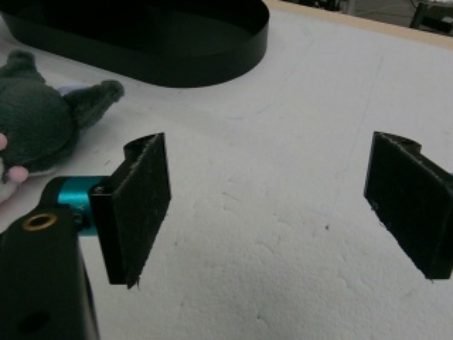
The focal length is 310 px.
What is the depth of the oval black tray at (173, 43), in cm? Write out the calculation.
Real size: about 23.9 cm
Edges: (24, 43), (266, 43)
Size in the image = 266 - 24 = 242 px
Depth = focal length * real size / size in the image = 310 * 23.9 / 242 = 30.6 cm
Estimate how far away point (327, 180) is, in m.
0.198
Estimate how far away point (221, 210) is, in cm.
18.3
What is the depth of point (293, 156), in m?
0.212
